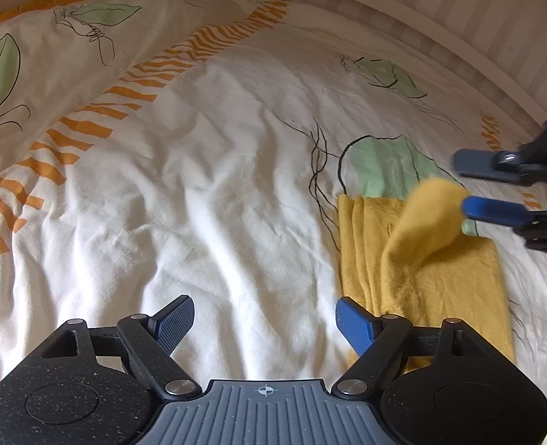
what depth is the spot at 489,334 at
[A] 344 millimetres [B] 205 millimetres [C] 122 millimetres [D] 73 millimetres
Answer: B
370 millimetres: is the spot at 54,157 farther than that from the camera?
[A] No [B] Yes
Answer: A
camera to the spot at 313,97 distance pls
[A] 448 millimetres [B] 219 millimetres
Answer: A
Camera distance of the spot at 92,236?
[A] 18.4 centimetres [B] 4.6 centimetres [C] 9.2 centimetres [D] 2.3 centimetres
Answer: A
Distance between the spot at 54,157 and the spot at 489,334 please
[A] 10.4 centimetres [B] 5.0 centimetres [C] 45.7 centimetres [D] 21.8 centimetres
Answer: C
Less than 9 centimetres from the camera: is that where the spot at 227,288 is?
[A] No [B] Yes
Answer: A
